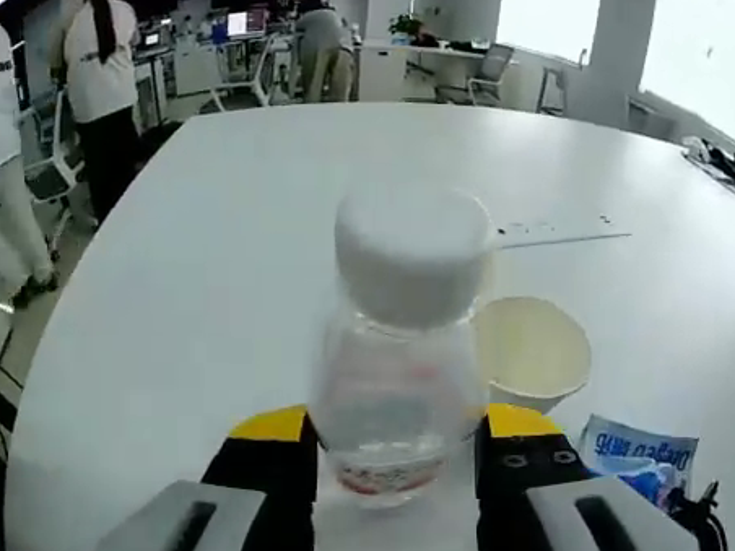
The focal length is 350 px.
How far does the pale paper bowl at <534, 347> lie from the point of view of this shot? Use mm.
167mm
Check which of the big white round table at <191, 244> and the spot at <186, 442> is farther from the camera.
the big white round table at <191, 244>
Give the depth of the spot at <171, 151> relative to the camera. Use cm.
54.3cm
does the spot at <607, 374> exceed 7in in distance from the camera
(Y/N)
Y
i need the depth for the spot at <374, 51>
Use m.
2.443m
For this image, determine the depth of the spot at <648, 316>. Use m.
0.267m
